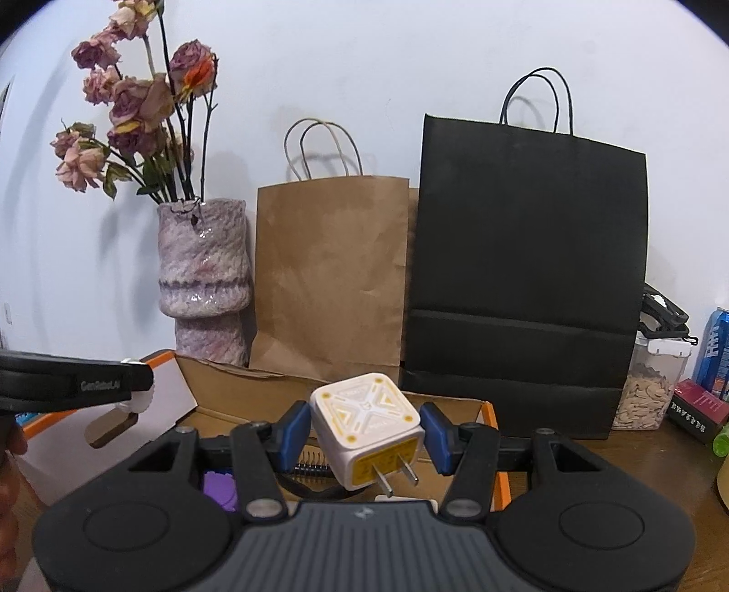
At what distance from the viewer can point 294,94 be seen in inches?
15.62

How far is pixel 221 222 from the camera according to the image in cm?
37.3

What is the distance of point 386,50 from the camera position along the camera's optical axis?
352 mm

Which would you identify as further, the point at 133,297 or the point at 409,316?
the point at 133,297

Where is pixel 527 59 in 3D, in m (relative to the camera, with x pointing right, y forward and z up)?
(0.222, 0.312, 0.370)

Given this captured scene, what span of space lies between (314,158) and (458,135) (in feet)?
0.706

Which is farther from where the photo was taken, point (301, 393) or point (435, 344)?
point (435, 344)

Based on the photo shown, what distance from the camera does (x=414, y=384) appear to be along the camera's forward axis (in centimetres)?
34.8

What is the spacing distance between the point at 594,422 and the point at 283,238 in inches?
17.11

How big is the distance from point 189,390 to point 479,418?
302 millimetres

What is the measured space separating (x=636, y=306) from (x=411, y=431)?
30.9 centimetres

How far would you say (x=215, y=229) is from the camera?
14.54 inches

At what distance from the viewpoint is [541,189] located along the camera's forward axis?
27.7cm

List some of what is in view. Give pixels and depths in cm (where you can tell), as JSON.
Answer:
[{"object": "seed container", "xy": [647, 396], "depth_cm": 29.8}, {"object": "red box", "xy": [697, 405]}, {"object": "black paper bag", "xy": [529, 282], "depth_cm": 30.0}, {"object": "blue can", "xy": [716, 350]}]

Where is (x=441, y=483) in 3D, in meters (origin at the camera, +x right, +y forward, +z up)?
(0.065, 0.264, -0.132)

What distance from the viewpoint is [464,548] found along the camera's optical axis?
1.78 inches

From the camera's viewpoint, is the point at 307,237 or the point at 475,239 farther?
the point at 307,237

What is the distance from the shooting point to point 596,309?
0.285 m
